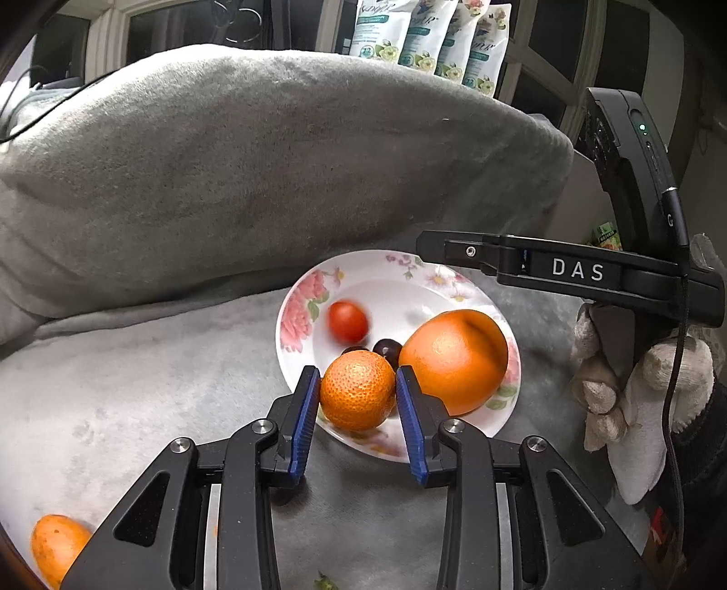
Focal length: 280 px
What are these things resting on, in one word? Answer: Fabric
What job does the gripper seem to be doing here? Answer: It seems to be picking up or placing an orange citrus fruit at the plate.
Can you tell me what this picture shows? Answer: A black gripper with blue pads holds an orange citrus fruit over a flowered plate with other fruit, on a sofa-like seat covered in grey fabric.
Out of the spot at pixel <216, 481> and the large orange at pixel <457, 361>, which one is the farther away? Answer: The large orange at pixel <457, 361>
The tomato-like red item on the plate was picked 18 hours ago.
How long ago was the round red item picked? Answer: 18 hours ago
